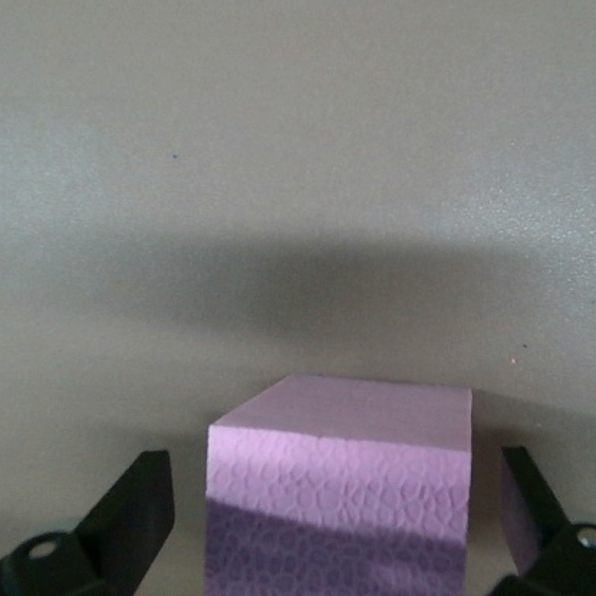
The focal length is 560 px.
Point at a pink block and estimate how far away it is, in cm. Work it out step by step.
Position in the image: (339, 474)
Edge pixels: (207, 486), (468, 486)
Size in pixels = 468 − 207 = 261 px
Real size ≈ 6.0 cm
Distance from the camera = focal length × real size / size in pixels = 560 × 6.0 / 261 = 12.9 cm
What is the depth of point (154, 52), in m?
0.197
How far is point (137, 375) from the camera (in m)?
0.196
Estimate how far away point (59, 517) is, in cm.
19.9
